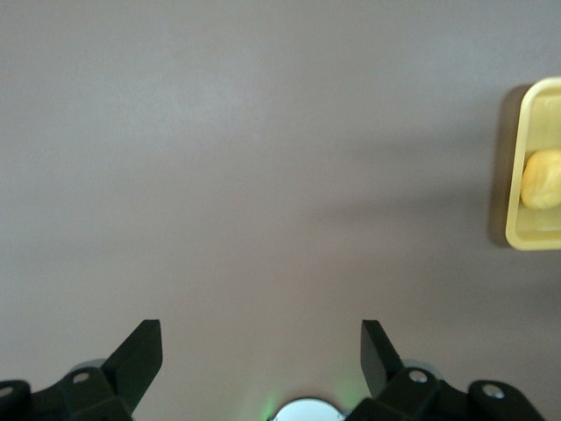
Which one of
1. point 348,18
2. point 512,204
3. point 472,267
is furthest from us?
point 472,267

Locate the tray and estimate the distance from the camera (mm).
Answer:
(532, 239), 547 mm

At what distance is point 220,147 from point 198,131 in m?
0.04

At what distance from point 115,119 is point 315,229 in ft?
1.21

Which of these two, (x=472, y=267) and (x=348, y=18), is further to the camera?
(x=472, y=267)

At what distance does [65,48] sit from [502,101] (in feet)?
2.19

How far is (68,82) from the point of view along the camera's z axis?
526mm

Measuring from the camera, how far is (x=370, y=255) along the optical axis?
0.58m

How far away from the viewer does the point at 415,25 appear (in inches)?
19.25

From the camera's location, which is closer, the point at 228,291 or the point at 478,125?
the point at 478,125

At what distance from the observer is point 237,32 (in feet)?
1.64

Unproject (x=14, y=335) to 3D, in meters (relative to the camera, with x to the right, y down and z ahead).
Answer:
(-0.518, 0.234, 0.650)

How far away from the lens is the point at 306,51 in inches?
19.92

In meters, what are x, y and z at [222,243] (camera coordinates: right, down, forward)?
(-0.105, 0.050, 0.585)

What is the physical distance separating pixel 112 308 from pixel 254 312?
10.45 inches

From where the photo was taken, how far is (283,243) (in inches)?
22.85

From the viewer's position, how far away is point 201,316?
623 mm

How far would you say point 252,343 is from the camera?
63.2 centimetres

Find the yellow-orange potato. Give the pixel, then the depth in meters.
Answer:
[543, 178], 0.508 meters
